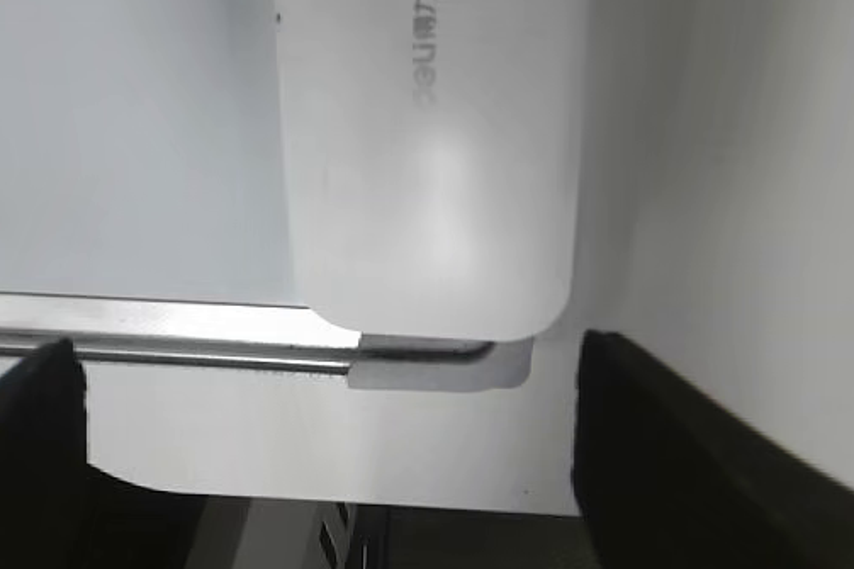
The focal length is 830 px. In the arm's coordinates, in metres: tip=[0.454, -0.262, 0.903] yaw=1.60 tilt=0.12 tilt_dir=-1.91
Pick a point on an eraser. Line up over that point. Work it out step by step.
Eraser: pixel (433, 78)
Where the gripper would land: (356, 221)
Error right in the picture ≈ 0.016 m
Error up in the picture ≈ 0.032 m
Picture right, in the arm's axes = (cos(yaw), sin(yaw)) = (cos(1.60), sin(1.60)) = (-0.029, 1.000)
Picture up, in the arm's axes = (-sin(yaw), cos(yaw)) = (-1.000, -0.029)
Move = error right × picture right + error up × picture up = 0.016 × (-0.029, 1.000) + 0.032 × (-1.000, -0.029) = (-0.032, 0.015) m
Goal = tip + move = (0.454, -0.262) + (-0.032, 0.015) = (0.422, -0.247) m
Length of the move = √((-0.032)² + 0.015²) = 0.035 m
Lined up before the move (within 0.02 m)? 0.035 ≥ 0.02, so no
